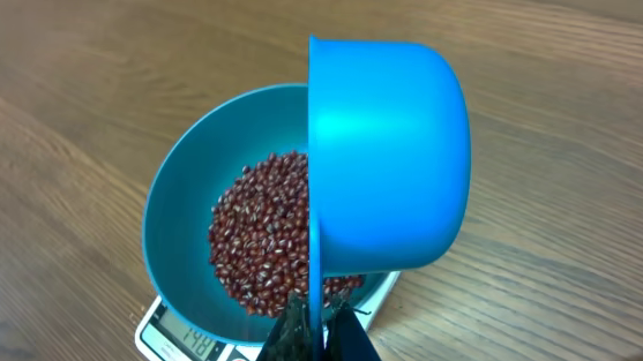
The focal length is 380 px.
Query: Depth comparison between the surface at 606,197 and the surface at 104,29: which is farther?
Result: the surface at 104,29
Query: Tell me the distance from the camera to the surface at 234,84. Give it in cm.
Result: ~41.4 cm
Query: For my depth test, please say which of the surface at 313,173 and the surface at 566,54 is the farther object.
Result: the surface at 566,54
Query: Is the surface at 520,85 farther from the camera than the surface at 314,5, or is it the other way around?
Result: the surface at 314,5
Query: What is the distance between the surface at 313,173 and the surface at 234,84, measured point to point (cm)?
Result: ~34.5 cm
